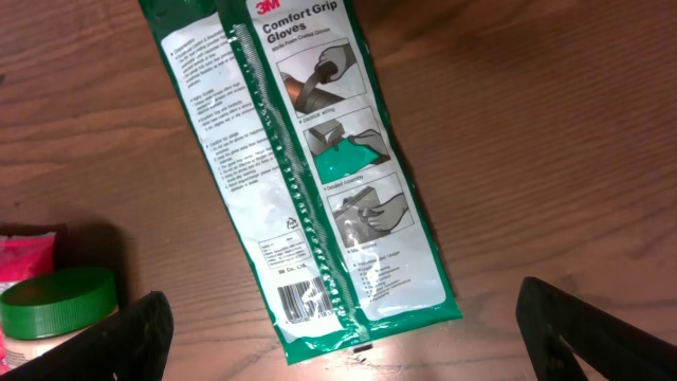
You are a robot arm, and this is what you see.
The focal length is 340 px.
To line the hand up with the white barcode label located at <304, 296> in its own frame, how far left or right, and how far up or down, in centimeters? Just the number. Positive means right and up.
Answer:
(-2.4, -10.6)
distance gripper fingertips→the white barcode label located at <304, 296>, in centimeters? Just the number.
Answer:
16.5
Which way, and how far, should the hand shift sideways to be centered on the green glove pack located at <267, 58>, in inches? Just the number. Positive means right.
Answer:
-1.8
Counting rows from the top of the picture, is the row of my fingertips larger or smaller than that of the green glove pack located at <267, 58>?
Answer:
larger
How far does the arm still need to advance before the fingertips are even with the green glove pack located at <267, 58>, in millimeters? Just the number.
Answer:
167
